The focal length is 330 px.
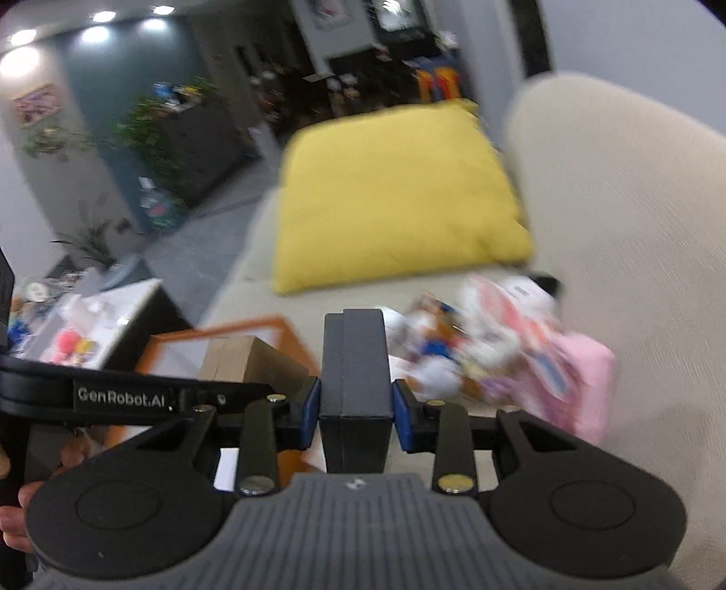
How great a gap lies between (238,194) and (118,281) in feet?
6.20

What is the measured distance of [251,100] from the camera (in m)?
3.92

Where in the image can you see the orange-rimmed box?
(236, 328)

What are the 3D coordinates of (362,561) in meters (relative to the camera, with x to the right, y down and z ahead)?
(0.001, 0.035, 0.037)

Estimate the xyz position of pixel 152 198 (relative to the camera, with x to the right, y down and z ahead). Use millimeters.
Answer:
(-1765, -926, 2452)

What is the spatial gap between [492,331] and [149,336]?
36.71 inches

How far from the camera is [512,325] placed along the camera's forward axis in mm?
347

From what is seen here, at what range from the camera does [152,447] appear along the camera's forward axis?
0.07 metres

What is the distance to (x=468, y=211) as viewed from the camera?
1.574 feet

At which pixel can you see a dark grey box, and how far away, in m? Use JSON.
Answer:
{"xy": [355, 363], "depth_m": 0.140}

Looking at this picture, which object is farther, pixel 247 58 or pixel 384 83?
pixel 247 58

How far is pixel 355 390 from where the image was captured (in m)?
0.13

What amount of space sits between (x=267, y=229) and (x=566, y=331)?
0.65 m

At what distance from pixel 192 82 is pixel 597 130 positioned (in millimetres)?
4097

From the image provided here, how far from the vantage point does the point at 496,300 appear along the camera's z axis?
0.34 m

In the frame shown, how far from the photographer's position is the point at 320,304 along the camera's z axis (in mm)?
563

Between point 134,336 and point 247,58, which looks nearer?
point 134,336

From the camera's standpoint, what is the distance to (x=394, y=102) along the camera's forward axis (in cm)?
257.8

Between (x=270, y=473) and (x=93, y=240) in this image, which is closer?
(x=270, y=473)

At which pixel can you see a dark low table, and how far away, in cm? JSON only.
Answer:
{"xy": [105, 317], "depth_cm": 86.5}
